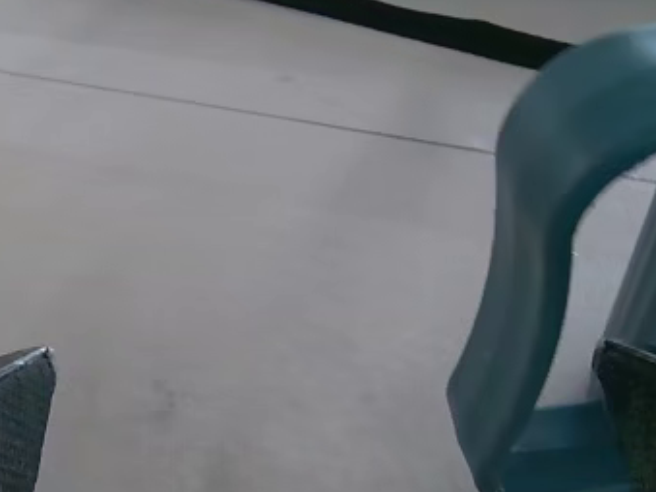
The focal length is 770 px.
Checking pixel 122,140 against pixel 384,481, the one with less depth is pixel 384,481.
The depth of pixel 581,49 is 7.8 cm.
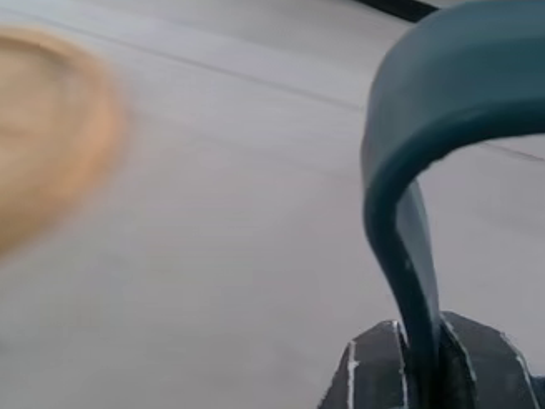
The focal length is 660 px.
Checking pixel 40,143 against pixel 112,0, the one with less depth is pixel 40,143.
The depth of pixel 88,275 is 16.8 cm.
